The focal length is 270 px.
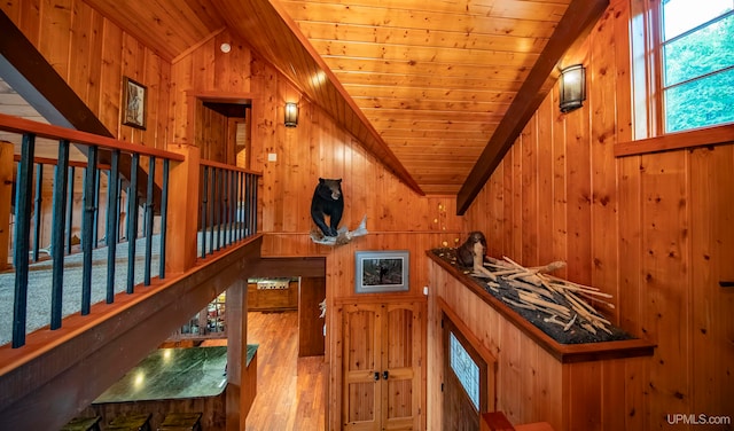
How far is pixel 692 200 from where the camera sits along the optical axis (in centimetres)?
114

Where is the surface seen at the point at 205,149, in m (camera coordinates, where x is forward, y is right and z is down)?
(3.80, -2.31, -0.94)

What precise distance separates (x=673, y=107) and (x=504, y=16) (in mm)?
1047

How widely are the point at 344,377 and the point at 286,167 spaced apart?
2821 mm

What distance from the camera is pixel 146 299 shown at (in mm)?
1241

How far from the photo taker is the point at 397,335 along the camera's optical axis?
3.56 m

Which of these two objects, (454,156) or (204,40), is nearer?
(454,156)

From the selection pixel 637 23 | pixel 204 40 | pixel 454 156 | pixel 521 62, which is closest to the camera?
pixel 637 23

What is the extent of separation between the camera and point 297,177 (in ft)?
11.5

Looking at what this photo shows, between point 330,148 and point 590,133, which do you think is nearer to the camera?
point 590,133

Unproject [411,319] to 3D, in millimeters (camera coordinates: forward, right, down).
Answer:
(3586, 595, 1400)

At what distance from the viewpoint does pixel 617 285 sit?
145 cm

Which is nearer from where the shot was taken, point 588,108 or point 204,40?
point 588,108

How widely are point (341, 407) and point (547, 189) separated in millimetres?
3403

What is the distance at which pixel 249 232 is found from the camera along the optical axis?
3170 mm

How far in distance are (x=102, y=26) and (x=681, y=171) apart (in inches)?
168

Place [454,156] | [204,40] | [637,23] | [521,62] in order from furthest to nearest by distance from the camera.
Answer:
[204,40], [454,156], [521,62], [637,23]

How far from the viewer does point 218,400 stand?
10.3 ft

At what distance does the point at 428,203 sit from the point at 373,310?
1614mm

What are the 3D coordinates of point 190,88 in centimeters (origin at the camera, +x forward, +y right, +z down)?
(333, -220, -159)

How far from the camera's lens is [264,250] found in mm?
3473

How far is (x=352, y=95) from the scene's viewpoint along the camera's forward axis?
216cm

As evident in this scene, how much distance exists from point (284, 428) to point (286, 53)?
4613 millimetres
